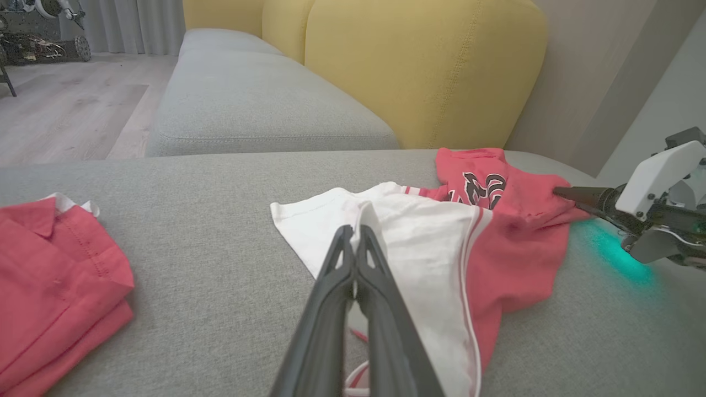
How far from the camera would you say the surface at (542, 114) is? [inches] Roughly is fine. Tell me briefly.
Answer: 28 inches or so.
What's the z-distance of the surface at (643, 311) from the camera? [inches] Roughly is fine. Tell me briefly.
Answer: Close to 9 inches.
Need the closer of the surface at (638, 84) and the surface at (491, 181) to the camera. Tell me briefly.
Answer: The surface at (491, 181) is nearer.
Which of the two, the surface at (192, 293) or the surface at (364, 61), is further from the camera? Tell me briefly.
Answer: The surface at (364, 61), I'd say.
Give me the depth of the surface at (558, 266). [inches] Roughly is fine. Tell me briefly.
Answer: Its depth is about 10 inches.
